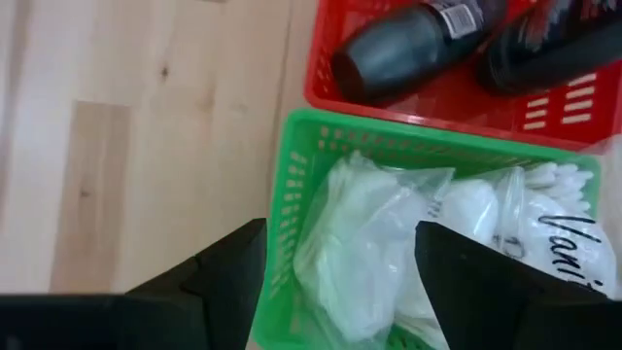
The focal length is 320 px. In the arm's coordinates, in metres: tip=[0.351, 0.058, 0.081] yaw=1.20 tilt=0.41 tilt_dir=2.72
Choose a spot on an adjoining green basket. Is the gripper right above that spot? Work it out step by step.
Adjoining green basket: at (323, 134)
Going straight down, the gripper lands at: (331, 219)
Error right in the image ≈ -0.003 m
Error up in the image ≈ 0.043 m
Image right, in the arm's axes = (cos(yaw), sin(yaw)) = (cos(1.20), sin(1.20)) = (0.362, 0.932)
Image up, in the arm's axes = (-sin(yaw), cos(yaw)) = (-0.932, 0.362)
Move = error right × image right + error up × image up = -0.003 × (0.362, 0.932) + 0.043 × (-0.932, 0.362) = (-0.041, 0.013) m
Goal = tip + move = (0.351, 0.058) + (-0.041, 0.013) = (0.310, 0.071) m
Length of the move = √((-0.041)² + 0.013²) = 0.043 m
Lined up (within 0.02 m)? 0.043 ≥ 0.02, so no
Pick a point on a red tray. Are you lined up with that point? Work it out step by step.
Red tray: at (565, 118)
Going straight down, the gripper lands at: (331, 219)
Error right in the image ≈ 0.132 m
Error up in the image ≈ 0.055 m
Image right, in the arm's axes = (cos(yaw), sin(yaw)) = (cos(1.20), sin(1.20)) = (0.362, 0.932)
Image up, in the arm's axes = (-sin(yaw), cos(yaw)) = (-0.932, 0.362)
Move = error right × image right + error up × image up = 0.132 × (0.362, 0.932) + 0.055 × (-0.932, 0.362) = (-0.003, 0.143) m
Goal = tip + move = (0.351, 0.058) + (-0.003, 0.143) = (0.348, 0.201) m
Length of the move = √((-0.003)² + 0.143²) = 0.143 m
Lined up (within 0.02 m)? 0.143 ≥ 0.02, so no
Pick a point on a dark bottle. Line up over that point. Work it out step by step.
Dark bottle: at (560, 42)
Going straight down, the gripper lands at: (331, 219)
Error right in the image ≈ 0.099 m
Error up in the image ≈ 0.079 m
Image right, in the arm's axes = (cos(yaw), sin(yaw)) = (cos(1.20), sin(1.20)) = (0.362, 0.932)
Image up, in the arm's axes = (-sin(yaw), cos(yaw)) = (-0.932, 0.362)
Move = error right × image right + error up × image up = 0.099 × (0.362, 0.932) + 0.079 × (-0.932, 0.362) = (-0.038, 0.121) m
Goal = tip + move = (0.351, 0.058) + (-0.038, 0.121) = (0.313, 0.179) m
Length of the move = √((-0.038)² + 0.121²) = 0.127 m
Lined up to begin with (within 0.02 m)? 0.127 ≥ 0.02, so no
